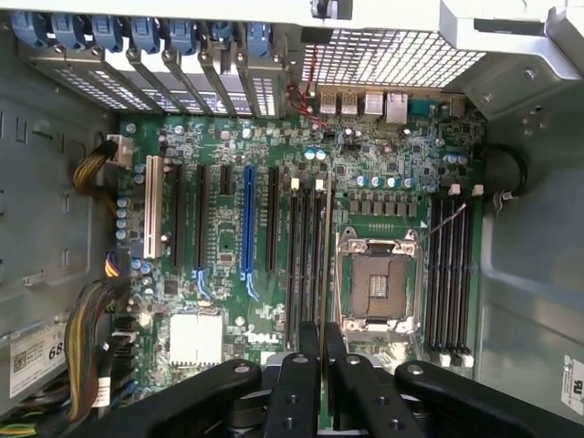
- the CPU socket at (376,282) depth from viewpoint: 31.8 centimeters
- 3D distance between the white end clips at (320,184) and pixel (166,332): 18.7 centimeters
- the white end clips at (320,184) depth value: 29.8 centimeters
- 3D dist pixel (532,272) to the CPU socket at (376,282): 11.8 centimeters
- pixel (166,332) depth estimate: 31.7 centimeters
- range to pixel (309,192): 31.0 centimeters
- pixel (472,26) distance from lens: 18.1 centimeters
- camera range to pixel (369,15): 16.4 centimeters
